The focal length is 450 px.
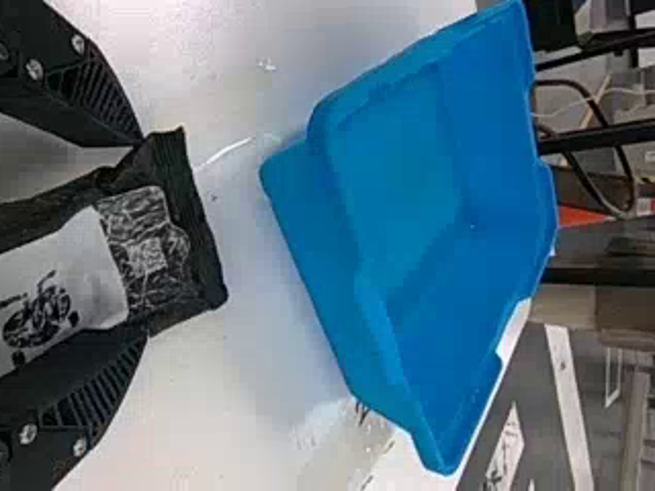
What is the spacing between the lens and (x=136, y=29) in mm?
180

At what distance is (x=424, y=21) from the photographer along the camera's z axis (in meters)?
0.386

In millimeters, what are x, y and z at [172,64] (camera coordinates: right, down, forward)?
(-69, -81, 193)

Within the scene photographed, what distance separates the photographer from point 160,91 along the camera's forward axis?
18.9cm

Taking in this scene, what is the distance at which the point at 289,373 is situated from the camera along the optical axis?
0.251 m

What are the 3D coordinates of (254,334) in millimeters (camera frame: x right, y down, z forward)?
(-38, 47, 231)

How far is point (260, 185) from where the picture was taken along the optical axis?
236 mm

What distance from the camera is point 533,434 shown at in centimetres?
282.7

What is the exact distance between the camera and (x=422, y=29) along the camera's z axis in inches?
15.10

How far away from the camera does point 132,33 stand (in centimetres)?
17.9

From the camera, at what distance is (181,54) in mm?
197

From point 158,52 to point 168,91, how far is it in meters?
0.017

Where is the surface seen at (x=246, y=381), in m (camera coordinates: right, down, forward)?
(-0.042, 0.070, 0.226)
